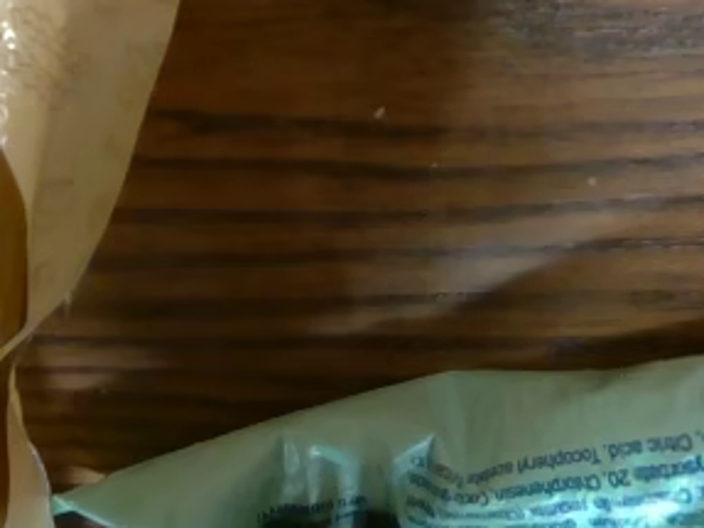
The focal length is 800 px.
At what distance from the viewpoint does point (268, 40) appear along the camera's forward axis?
0.08 m

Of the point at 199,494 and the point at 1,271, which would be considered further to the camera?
the point at 199,494

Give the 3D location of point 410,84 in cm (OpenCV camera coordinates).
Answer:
(0.6, -1.8, 8.2)

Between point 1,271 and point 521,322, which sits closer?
point 1,271

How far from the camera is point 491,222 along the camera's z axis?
87 mm

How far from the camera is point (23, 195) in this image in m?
0.07

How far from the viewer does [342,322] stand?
93 millimetres

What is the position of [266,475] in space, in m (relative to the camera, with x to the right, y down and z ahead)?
(-0.010, 0.026, 0.096)

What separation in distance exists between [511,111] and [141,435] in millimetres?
60

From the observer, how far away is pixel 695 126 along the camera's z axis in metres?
0.08

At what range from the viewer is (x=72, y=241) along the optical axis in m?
0.07

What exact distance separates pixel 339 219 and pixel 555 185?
0.91 inches

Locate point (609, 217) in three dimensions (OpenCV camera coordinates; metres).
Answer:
(0.027, -0.005, 0.086)

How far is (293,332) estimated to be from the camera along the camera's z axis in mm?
94

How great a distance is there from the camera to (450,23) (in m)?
0.08

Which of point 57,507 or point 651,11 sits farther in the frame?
point 57,507

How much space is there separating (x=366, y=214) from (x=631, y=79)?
3.0 centimetres

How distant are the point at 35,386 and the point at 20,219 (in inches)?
1.52

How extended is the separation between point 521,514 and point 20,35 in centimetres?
7.1

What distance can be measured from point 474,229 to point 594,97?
18 mm

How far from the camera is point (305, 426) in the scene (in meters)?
0.10
